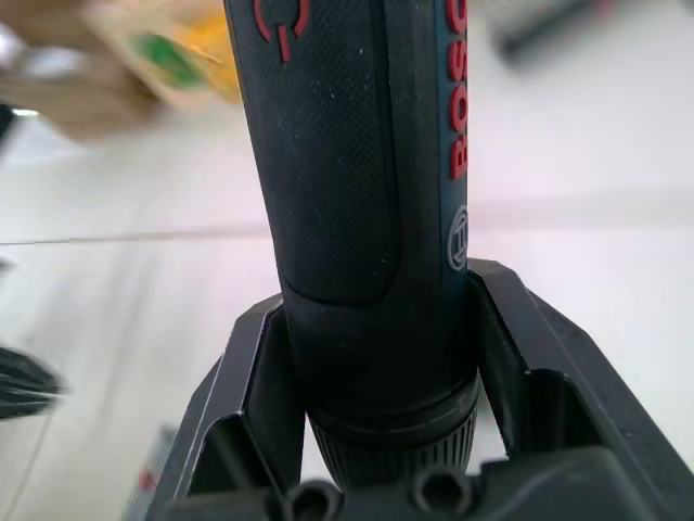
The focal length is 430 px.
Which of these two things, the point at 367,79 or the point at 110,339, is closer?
the point at 367,79

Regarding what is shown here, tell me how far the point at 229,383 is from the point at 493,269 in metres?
0.050

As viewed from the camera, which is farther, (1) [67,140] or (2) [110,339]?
(1) [67,140]

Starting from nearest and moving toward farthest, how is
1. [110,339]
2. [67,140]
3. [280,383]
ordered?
[280,383] < [110,339] < [67,140]

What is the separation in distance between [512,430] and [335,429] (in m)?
0.031

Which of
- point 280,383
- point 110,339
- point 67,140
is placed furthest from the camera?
point 67,140

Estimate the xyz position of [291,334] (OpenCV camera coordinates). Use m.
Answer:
(-0.011, 0.014, 0.078)

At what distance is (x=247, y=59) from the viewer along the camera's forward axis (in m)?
0.060

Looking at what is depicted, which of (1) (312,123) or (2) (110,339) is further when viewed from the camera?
(2) (110,339)

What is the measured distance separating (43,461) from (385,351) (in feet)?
1.207

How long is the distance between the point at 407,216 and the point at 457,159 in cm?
1.2

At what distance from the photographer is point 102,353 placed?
35.2cm

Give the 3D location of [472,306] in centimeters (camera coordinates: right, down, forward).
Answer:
(2.2, 0.8, 7.6)

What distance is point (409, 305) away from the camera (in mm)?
65

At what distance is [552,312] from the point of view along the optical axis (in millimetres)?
68

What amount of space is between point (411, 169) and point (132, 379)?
34.1 cm

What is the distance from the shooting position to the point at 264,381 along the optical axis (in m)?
0.067

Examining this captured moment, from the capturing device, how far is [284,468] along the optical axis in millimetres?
68

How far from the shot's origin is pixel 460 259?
0.068 meters

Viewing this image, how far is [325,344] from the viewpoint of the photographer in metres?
0.071

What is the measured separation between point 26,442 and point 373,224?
1.312 ft

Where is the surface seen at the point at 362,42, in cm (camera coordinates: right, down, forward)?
(0.2, -2.7, 5.3)

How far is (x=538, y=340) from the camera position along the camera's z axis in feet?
0.203
